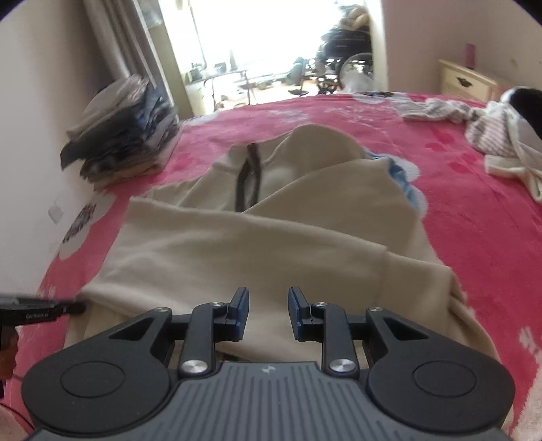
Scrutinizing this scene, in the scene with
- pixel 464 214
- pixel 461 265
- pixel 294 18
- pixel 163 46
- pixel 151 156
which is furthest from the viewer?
pixel 294 18

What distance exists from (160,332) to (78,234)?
0.48 meters

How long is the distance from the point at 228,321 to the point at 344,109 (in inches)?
24.80

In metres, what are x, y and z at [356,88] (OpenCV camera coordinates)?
(0.618, -1.078, 1.579)

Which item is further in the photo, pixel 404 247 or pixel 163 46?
pixel 163 46

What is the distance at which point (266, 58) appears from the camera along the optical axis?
2.05m

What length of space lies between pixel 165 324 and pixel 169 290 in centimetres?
18.7

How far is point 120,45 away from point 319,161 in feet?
5.23

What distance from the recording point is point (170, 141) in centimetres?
60.2

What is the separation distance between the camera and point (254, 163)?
0.36 metres

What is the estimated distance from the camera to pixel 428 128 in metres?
0.47

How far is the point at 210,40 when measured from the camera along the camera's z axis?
1.91 m

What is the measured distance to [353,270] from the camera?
205 mm

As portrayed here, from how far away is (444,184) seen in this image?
1.054 feet

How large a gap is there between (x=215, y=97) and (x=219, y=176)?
7.035 feet

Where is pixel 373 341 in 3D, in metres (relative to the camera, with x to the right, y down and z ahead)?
(0.033, 0.035, 0.074)

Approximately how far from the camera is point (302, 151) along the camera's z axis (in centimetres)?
31.1

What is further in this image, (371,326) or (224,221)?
(224,221)

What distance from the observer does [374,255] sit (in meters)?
0.20

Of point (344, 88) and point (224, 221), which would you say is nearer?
point (224, 221)

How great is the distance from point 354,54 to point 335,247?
1.99 metres

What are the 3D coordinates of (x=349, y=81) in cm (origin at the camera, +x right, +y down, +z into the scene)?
(59.2, -118.6, 164.0)

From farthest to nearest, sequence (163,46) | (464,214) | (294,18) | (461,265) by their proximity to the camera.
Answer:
1. (294,18)
2. (163,46)
3. (464,214)
4. (461,265)
